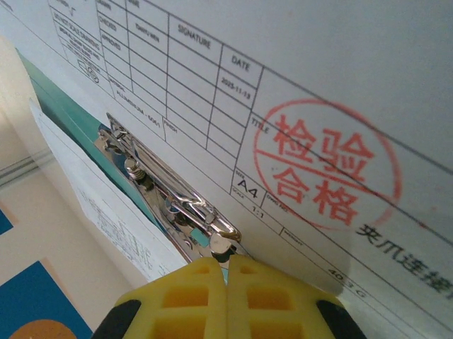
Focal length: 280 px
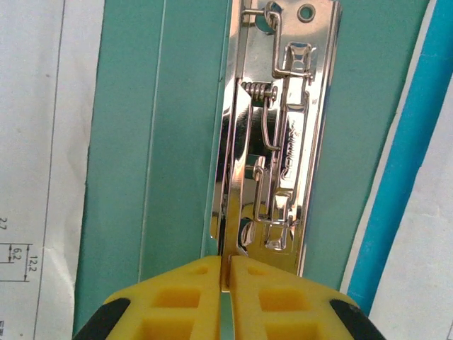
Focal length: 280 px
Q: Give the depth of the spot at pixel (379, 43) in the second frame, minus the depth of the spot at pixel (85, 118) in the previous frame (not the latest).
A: -39 mm
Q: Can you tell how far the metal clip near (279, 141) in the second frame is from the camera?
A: roughly 90 mm
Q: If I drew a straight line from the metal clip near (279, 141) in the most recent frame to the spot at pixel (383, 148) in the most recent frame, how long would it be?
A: roughly 37 mm
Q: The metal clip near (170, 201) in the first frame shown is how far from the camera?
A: roughly 101 mm
